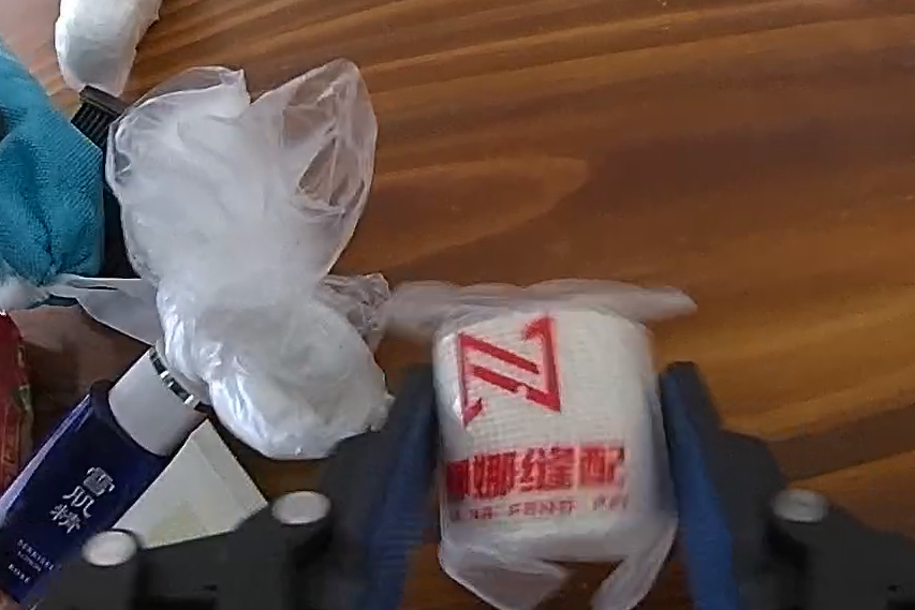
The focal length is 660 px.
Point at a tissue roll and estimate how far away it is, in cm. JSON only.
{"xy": [550, 417], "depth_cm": 9.4}
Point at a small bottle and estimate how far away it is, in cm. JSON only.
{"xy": [133, 421], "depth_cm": 11.9}
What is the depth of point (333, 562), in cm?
6.9
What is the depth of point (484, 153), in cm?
16.3
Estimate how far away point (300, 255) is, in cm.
11.9
